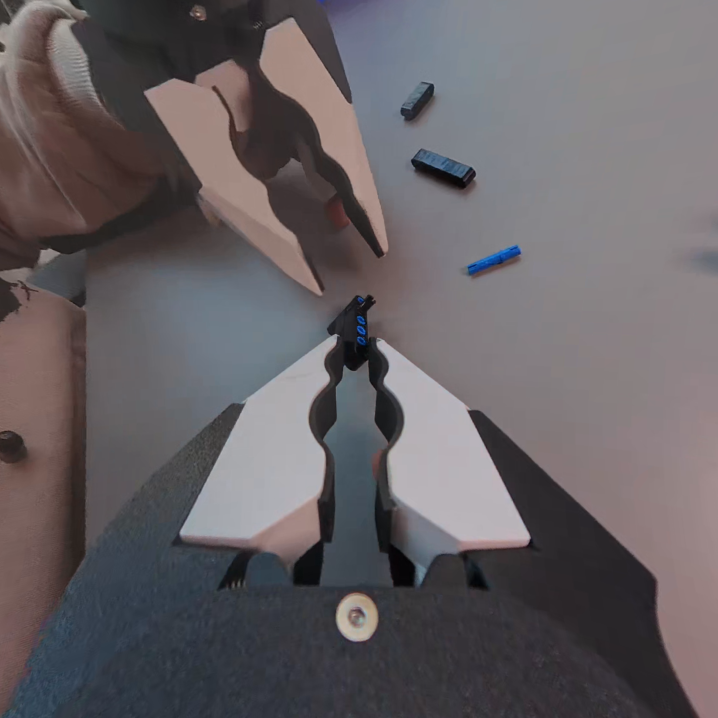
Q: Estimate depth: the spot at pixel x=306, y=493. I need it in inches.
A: Somewhere near 2.8 in.
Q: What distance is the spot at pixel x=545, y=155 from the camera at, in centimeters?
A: About 18.1 cm from the camera.
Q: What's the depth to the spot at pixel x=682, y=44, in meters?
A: Estimated at 0.174 m.
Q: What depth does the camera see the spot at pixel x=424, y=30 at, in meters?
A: 0.246 m.
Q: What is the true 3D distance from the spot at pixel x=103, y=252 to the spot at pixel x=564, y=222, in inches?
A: It comes to 13.4 in.
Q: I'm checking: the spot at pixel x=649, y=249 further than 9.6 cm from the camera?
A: yes
